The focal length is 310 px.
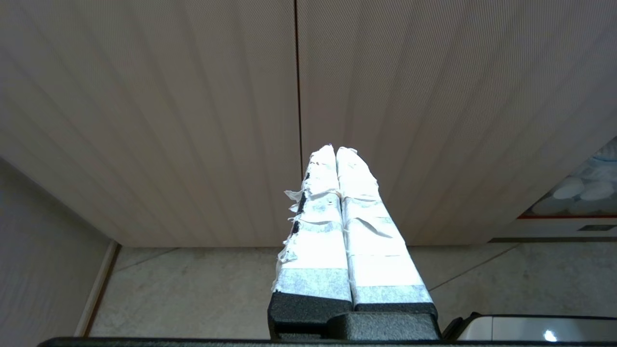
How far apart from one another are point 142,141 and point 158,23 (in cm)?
18.6

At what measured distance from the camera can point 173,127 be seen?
1.291 ft

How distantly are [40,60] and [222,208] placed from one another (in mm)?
331

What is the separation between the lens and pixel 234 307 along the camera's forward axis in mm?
715

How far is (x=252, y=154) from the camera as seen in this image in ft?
1.44

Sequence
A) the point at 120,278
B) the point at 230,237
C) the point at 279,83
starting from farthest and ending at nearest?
the point at 120,278 → the point at 230,237 → the point at 279,83

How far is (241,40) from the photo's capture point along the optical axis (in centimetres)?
29.3

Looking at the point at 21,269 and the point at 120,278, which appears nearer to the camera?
the point at 21,269

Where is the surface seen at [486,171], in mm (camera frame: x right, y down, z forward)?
(272, -12, 483)

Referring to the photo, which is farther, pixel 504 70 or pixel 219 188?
pixel 219 188

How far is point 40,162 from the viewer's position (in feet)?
1.52

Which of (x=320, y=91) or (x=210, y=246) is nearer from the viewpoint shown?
(x=320, y=91)

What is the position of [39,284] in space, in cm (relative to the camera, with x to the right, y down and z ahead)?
(-50.0, 19.5, 57.7)

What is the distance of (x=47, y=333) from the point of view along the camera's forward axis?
59.4cm

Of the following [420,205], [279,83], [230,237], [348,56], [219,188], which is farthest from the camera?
[230,237]

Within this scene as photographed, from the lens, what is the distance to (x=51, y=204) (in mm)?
599

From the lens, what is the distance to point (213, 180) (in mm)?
495

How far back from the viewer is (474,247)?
0.79m

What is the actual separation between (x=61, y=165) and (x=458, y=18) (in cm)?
55.4

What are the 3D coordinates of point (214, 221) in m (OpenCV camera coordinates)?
(-0.189, 0.085, 0.622)

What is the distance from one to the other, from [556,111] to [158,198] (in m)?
0.60

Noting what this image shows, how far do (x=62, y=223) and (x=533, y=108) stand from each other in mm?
825

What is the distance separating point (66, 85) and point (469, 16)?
41.7 cm
